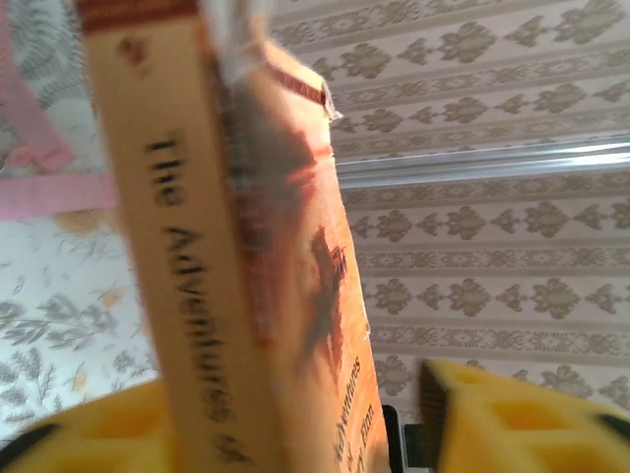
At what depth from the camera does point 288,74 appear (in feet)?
0.301

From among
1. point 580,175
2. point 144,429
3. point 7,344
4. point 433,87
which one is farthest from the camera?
point 580,175

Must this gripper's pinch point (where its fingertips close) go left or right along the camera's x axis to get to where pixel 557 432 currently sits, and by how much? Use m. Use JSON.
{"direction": "right", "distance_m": 0.036}

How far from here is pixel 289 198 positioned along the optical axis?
0.078 metres

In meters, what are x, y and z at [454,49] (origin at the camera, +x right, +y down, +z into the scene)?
(0.179, -0.247, 0.502)

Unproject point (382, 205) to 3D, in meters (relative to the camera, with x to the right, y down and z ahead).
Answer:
(0.131, -0.065, 0.788)

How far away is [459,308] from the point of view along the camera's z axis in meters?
0.672

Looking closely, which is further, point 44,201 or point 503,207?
point 503,207

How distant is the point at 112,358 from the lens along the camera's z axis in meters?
0.310

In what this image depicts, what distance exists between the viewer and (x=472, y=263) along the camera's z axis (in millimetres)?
691

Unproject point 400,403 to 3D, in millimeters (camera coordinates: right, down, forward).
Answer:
(139, 283, 650)

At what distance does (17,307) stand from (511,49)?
0.586 m

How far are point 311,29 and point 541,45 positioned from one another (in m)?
0.295

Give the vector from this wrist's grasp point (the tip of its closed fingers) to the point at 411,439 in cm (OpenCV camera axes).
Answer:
(5.1, 8.0, 12.2)

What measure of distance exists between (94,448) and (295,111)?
3.08 inches

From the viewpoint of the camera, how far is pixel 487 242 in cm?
69.5

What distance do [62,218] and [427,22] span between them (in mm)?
447

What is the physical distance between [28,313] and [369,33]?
46.9cm

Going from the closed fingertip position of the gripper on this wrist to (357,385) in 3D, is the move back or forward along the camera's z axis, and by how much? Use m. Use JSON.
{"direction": "forward", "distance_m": 0.037}

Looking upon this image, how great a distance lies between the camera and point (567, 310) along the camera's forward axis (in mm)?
617

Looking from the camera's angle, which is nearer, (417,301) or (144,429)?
(144,429)

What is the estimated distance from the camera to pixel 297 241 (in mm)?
81

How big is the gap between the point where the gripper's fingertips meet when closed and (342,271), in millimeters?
44

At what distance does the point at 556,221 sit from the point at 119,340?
27.23 inches

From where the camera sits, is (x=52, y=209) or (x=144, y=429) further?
(x=52, y=209)

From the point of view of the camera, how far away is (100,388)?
0.977 feet

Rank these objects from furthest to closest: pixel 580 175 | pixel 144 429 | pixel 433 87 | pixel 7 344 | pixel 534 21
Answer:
pixel 580 175
pixel 433 87
pixel 534 21
pixel 7 344
pixel 144 429
